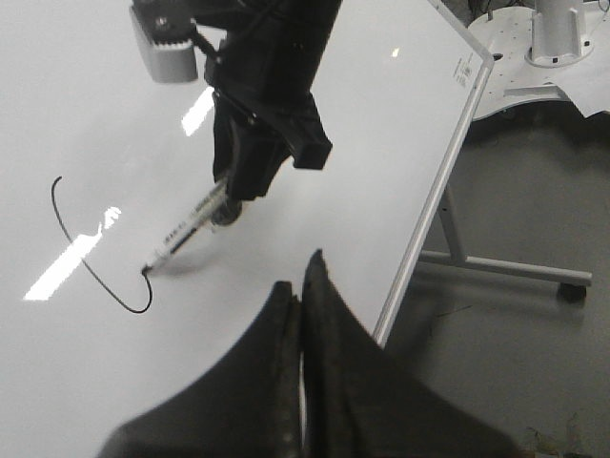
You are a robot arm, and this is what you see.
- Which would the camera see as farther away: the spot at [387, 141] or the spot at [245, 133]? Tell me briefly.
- Probably the spot at [387, 141].
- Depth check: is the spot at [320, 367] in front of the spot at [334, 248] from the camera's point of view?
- Yes
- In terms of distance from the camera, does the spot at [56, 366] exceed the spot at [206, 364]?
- No
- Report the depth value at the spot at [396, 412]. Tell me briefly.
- Roughly 6.6 cm from the viewpoint.
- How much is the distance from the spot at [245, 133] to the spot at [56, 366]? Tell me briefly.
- About 21.0 cm, straight-line.
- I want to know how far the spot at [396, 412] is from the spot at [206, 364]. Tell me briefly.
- Close to 34.2 cm.
